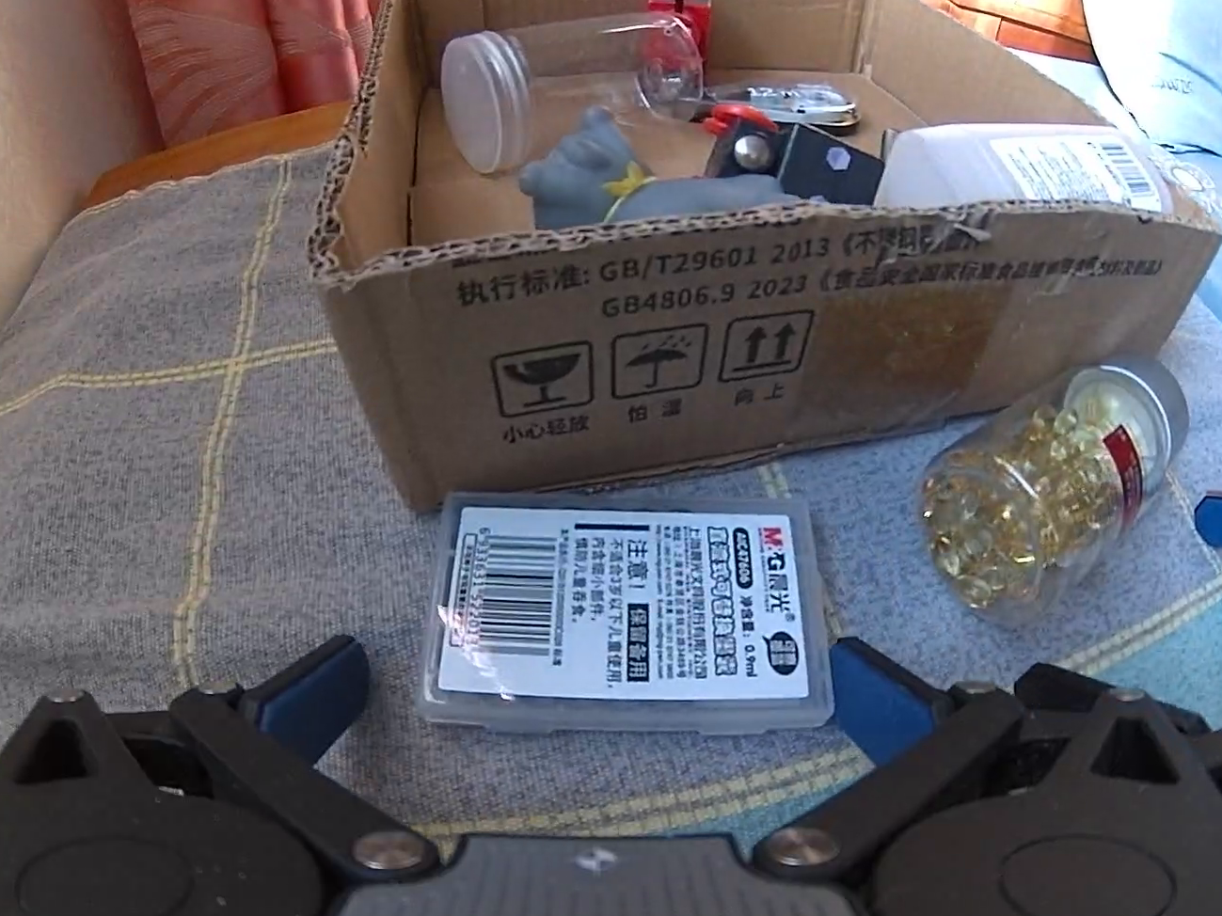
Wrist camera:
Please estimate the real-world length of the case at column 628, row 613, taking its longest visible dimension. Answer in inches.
3.4 in.
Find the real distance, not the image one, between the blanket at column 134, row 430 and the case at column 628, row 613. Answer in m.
0.162 m.
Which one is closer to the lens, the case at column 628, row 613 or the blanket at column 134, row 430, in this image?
The case.
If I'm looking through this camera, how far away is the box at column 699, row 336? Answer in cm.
13.8 cm.
